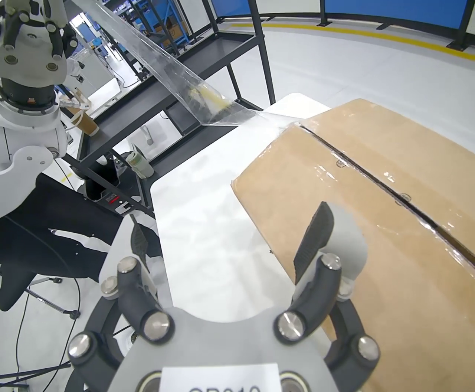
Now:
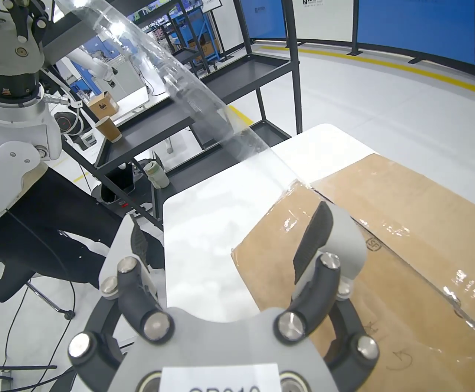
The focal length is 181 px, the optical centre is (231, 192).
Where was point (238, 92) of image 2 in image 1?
[208, 71]
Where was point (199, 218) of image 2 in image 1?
[186, 195]
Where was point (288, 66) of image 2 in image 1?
[253, 40]
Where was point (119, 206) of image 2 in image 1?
[107, 203]
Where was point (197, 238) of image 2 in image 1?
[187, 212]
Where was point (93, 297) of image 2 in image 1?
[95, 296]
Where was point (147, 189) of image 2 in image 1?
[133, 181]
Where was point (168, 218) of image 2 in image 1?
[157, 199]
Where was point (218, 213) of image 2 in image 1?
[203, 187]
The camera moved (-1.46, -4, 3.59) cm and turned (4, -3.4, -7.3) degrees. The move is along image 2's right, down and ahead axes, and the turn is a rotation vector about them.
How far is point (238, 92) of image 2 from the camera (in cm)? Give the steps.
Match in image 1: (208, 71)
Lens distortion: small
Without the rotation = (208, 71) rotated by (-4, 3.4, 7.3) degrees = (234, 88)
Parallax in x = 234 - 238 = -4 px, too small to triangulate
Depth ≈ 58.1 cm
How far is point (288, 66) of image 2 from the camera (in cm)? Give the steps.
Match in image 1: (253, 40)
Lens distortion: too large to triangulate
Depth ≈ 56.6 cm
